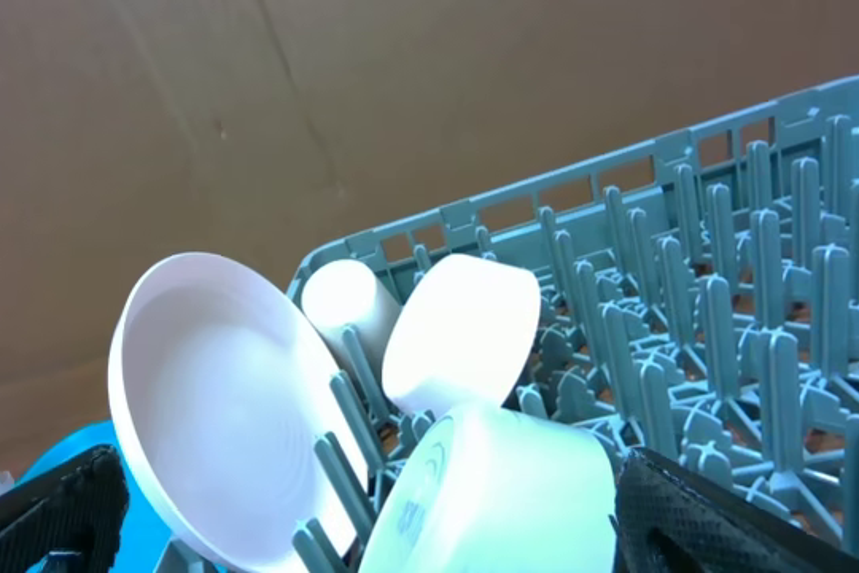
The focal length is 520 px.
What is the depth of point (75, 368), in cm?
76.9
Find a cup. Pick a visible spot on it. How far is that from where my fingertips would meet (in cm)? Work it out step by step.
Where the fingertips would meet: at (368, 473), depth ≈ 9.5 cm
Cup: at (457, 352), depth ≈ 27.3 cm
Forward = object depth - fingertip depth = 27.3 - 9.5 = 17.8 cm
Right of the fingertips ≈ 4.7 cm
Down from the fingertips ≈ 0.1 cm
Straight-line distance = √(forward² + right² + down²) = √(17.8² + 4.7² + 0.1²) = 18.4 cm
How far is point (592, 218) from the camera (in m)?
0.457
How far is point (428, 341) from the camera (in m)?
0.287
